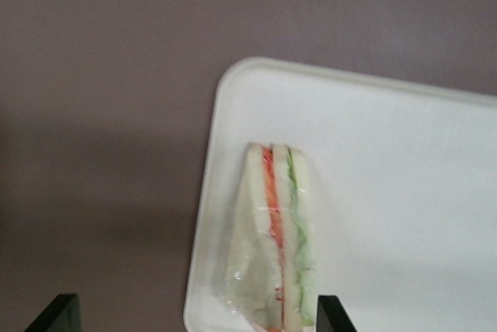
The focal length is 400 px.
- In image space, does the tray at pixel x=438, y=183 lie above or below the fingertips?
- In the camera image, the tray at pixel x=438, y=183 is above the fingertips.
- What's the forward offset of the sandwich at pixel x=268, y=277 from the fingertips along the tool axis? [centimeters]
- Estimated 11 cm.
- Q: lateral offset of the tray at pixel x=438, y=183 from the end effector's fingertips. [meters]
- 0.19 m right to line up with the tray at pixel x=438, y=183.
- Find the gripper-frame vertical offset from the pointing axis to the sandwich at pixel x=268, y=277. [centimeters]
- The up/down offset of the sandwich at pixel x=268, y=277 from the tool axis, in the gripper's frame, is 4 cm down.
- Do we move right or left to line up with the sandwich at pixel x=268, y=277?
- The answer is right.
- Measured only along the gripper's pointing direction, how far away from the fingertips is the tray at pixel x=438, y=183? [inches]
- 7 in from the fingertips.
